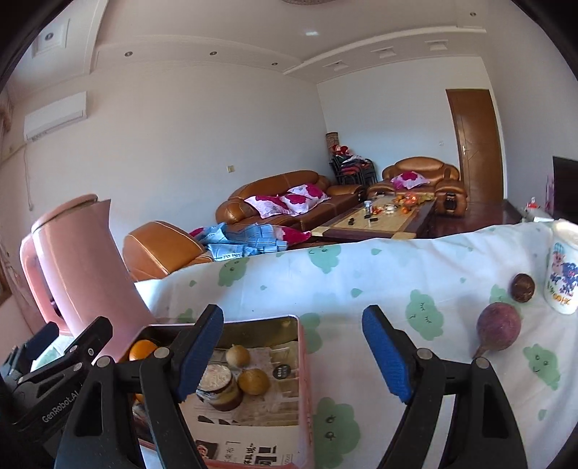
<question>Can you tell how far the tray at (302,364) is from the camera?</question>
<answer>About 15.1 cm from the camera.</answer>
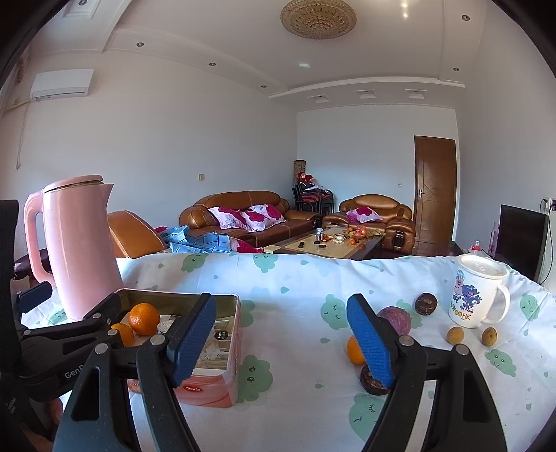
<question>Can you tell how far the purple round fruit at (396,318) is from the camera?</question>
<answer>About 21.5 cm from the camera.</answer>
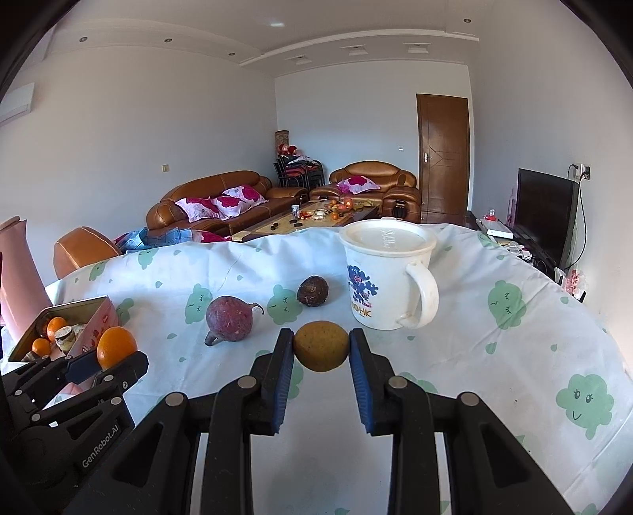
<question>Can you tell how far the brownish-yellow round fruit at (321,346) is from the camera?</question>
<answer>About 10.7 cm from the camera.</answer>
